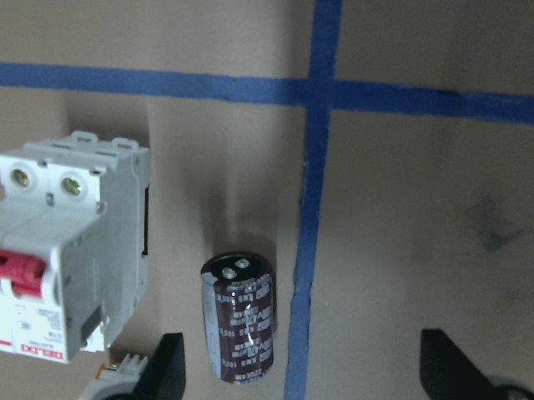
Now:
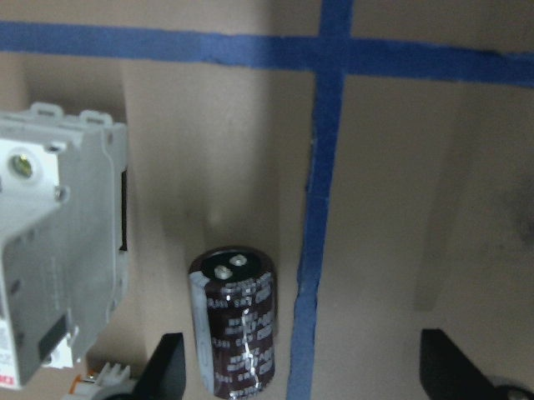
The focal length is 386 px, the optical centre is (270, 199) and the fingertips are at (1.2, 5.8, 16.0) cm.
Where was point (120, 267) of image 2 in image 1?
[142, 268]
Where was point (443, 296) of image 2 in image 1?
[420, 295]
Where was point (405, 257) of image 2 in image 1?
[386, 262]
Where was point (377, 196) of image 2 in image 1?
[360, 210]
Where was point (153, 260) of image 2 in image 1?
[169, 263]
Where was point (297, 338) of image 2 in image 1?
[294, 333]
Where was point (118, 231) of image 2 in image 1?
[141, 238]
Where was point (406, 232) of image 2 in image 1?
[386, 241]
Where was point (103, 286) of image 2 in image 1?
[129, 284]
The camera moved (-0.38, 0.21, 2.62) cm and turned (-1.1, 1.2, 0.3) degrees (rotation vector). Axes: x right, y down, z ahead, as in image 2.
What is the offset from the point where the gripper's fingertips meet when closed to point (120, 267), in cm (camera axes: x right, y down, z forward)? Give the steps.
Match in image 1: (142, 268)
Lens distortion: small
Without the rotation = (142, 268) rotated by (1.1, -1.2, -0.3) degrees = (134, 262)
Disparity in x = 134 - 120 = 14 px
Pixels from centre = 134 - 270 = -136 px
Depth = (focal length * move right - pixels from centre * move ahead) / disparity = (386 * (-0.38) - (-136) * 2.62) / 14 = (-146.68 - (-356.32)) / 14 = 209.64 / 14 = 15.0 cm
Right of the camera = (x - centre x) * depth / focal length = (120 - 270) * 15.0 / 386 = -5.8 cm
Down from the camera = (y - centre y) * depth / focal length = (267 - 199) * 15.0 / 386 = 2.6 cm
Offset = (right, down, depth) - fingertips = (-5.8, 2.6, 15.0) - (1.2, 5.8, 16.0) = (-7.0, -3.2, -1.0) cm
Between the fingers? no
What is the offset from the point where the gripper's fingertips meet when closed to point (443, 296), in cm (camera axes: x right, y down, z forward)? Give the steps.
Match in image 1: (420, 295)
Lens distortion: small
Without the rotation = (420, 295) rotated by (1.1, -1.2, -0.3) degrees = (411, 286)
Disparity in x = 411 - 443 = -32 px
Pixels from centre = 411 - 270 = 141 px
Depth = (focal length * move right - pixels from centre * move ahead) / disparity = (386 * (-0.38) - 141 * 2.62) / (-32) = (-146.68 - 369.42) / (-32) = -516.1 / (-32) = 16.1 cm
Right of the camera = (x - centre x) * depth / focal length = (443 - 270) * 16.1 / 386 = 7.2 cm
Down from the camera = (y - centre y) * depth / focal length = (296 - 199) * 16.1 / 386 = 4.0 cm
Offset = (right, down, depth) - fingertips = (7.2, 4.0, 16.1) - (1.2, 5.8, 16.0) = (6.0, -1.8, 0.1) cm
Between the fingers? no
